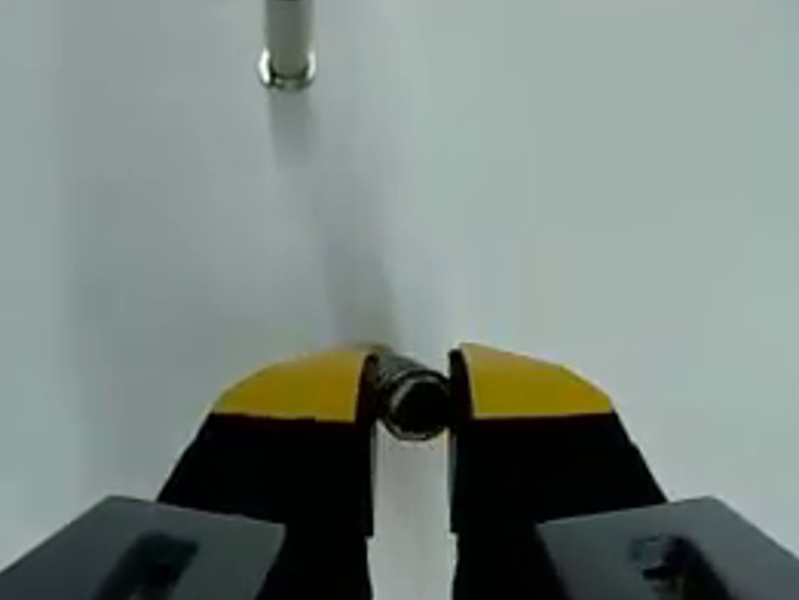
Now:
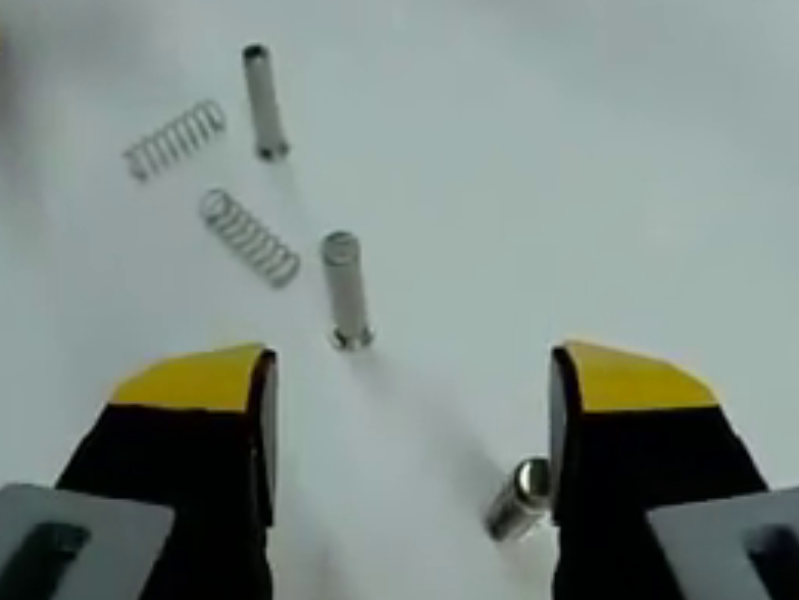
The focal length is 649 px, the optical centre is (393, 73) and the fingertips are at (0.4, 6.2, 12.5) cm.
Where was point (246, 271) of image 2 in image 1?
out of view
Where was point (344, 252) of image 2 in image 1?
out of view
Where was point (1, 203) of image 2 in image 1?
out of view
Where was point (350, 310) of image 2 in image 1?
[291, 44]
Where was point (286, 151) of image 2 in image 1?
out of view
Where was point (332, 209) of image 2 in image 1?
out of view
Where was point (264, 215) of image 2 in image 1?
out of view
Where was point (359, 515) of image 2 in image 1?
[241, 297]
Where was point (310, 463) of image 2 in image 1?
[200, 211]
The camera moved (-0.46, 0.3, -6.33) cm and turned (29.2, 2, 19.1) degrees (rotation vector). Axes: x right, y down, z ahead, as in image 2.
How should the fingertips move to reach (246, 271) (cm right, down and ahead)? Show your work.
Same point in image 1: out of view, so can't triangulate
Depth by eye ≈ 25.3 cm
Right of the camera ≈ -6.1 cm
Down from the camera ≈ 8.1 cm
Offset = (right, down, depth) − fingertips = (-6.1, 8.1, 25.3) − (0.4, 6.2, 12.5) = (-6.5, 1.9, 12.8) cm
If I closed now, would that point be between the fingertips? no
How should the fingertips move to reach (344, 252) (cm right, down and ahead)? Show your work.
Same point in image 1: out of view, so can't triangulate
Depth by eye ≈ 19.4 cm
Right of the camera ≈ -1.5 cm
Down from the camera ≈ 5.5 cm
Offset = (right, down, depth) − fingertips = (-1.5, 5.5, 19.4) − (0.4, 6.2, 12.5) = (-1.9, -0.7, 6.9) cm
If I closed now, would that point be between the fingertips? no
